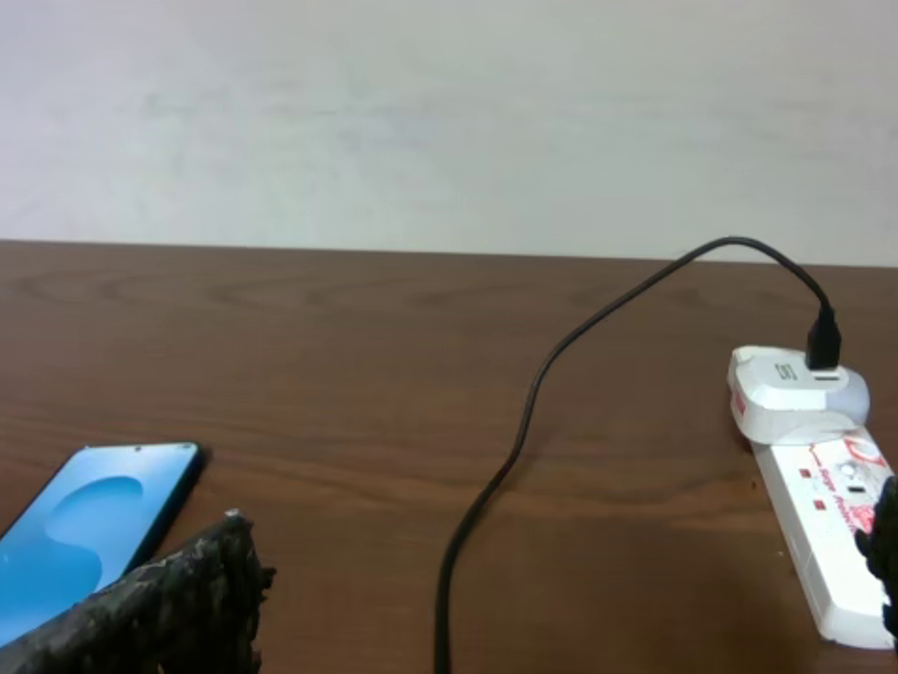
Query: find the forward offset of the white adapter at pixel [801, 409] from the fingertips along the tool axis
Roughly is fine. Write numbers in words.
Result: Two hundred seven millimetres.
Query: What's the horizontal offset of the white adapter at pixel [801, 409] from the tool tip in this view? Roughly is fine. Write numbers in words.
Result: Right by one hundred thirty-six millimetres.
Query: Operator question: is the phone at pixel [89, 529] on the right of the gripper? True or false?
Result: False.
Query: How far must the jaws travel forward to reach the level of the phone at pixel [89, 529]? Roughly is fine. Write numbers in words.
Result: One hundred sixty-five millimetres.
